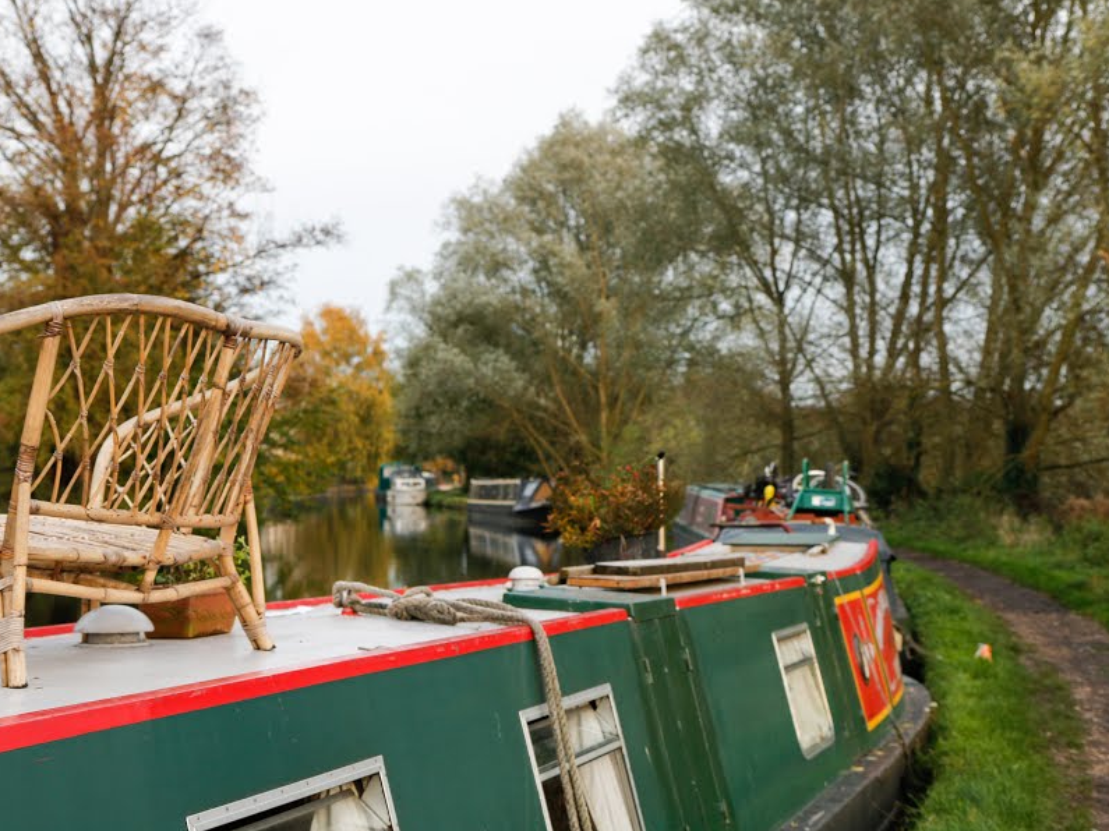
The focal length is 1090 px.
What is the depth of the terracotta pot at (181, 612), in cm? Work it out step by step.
Endpoints: (151, 623), (235, 610)
Physical size ≈ 23.1 cm
Size in the image = √((235 - 151)² + (623 - 610)²) = 85 px
Distance from the camera = focal length × physical size / size in the image = 1090 × 23.1 / 85 = 296.2 cm
